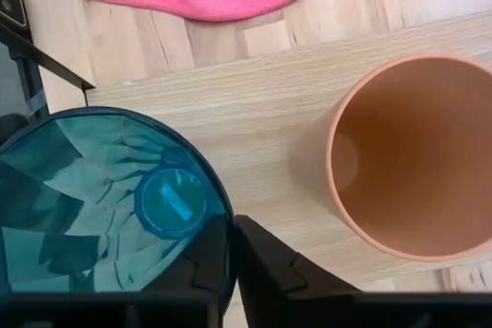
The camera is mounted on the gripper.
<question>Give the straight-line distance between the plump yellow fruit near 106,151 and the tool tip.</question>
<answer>The camera can't see the plump yellow fruit from here.</answer>
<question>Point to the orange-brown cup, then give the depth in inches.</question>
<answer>417,157, 7.2 inches</answer>
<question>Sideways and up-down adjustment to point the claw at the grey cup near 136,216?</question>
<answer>I'd need a view that shows the grey cup, and this one doesn't.</answer>
